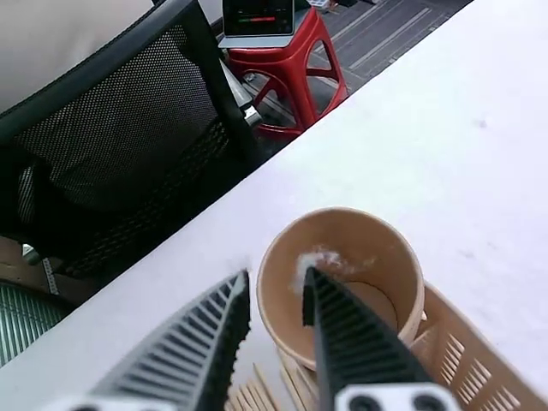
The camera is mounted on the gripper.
Query: Farther one, the red stool at <291, 76> or the paper cup at <360, 249>?
(A) the red stool
(B) the paper cup
Result: A
Query: What is the depth separation between point <366, 220> and point <117, 192>, the farther of the two?
(A) 9.7 inches
(B) 67.7 inches
(C) 18.5 inches
(D) 35.4 inches
Result: C
Query: What distance separates point <197, 287> from the camera?
(A) 3.7 inches
(B) 7.9 inches
(C) 17.2 inches
(D) 37.2 inches
Result: C
Query: Is the separation between point <414, 223> and the camera under 10 inches?
(A) No
(B) Yes
Result: A
Query: Is distance camera to point <160, 36> smaller than 10 inches?
(A) Yes
(B) No
Result: B
